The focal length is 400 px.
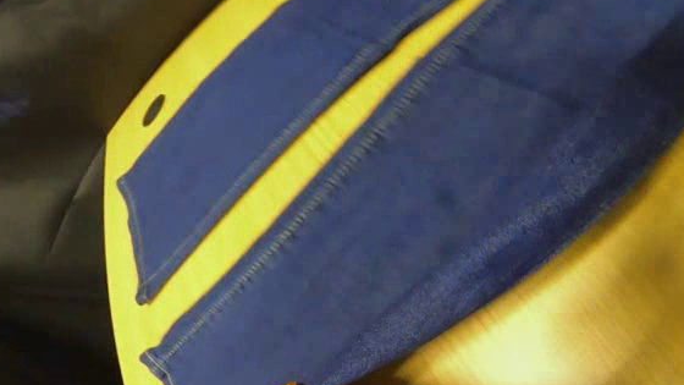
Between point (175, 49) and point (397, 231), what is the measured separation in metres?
0.609

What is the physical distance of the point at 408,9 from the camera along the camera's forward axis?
26.3 cm

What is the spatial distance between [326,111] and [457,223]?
138mm

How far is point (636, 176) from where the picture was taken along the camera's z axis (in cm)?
12.6

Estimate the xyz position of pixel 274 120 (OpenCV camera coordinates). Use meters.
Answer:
(-0.051, -0.063, 0.297)

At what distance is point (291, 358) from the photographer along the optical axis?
0.636 ft

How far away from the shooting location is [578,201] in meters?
0.135

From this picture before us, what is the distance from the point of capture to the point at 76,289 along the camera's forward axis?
69.9 cm

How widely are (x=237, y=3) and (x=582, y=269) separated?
1.965 ft

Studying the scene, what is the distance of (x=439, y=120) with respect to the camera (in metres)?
0.199

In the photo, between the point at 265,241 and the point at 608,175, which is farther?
the point at 265,241

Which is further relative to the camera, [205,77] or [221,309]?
[205,77]

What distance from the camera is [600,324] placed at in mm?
118

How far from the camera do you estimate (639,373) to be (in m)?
0.099

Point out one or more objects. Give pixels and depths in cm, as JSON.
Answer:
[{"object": "jeans", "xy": [469, 139], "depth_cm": 18.4}]

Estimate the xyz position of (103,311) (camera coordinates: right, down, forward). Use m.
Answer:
(-0.510, 0.273, 0.704)

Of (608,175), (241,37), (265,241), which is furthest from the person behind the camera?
(241,37)

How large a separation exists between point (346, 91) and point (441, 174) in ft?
0.369
